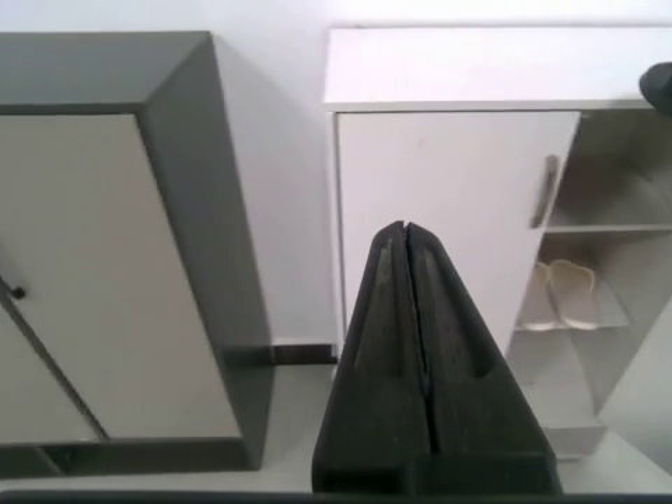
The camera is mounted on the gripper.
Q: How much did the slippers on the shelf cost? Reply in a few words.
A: I can't tell from the photo.
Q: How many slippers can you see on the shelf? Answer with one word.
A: Two
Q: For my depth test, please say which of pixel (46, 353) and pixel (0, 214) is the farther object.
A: pixel (46, 353)
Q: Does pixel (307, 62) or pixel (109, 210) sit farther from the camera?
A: pixel (307, 62)
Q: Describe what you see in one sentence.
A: My dark gripper is in front of two cabinets against a white wall, and the one on the right is partly open, showing a pair of pale slippers on a shelf.
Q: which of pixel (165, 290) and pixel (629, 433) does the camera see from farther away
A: pixel (629, 433)
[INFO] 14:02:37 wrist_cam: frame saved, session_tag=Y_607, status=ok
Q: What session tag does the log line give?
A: The session tag is Y_607.
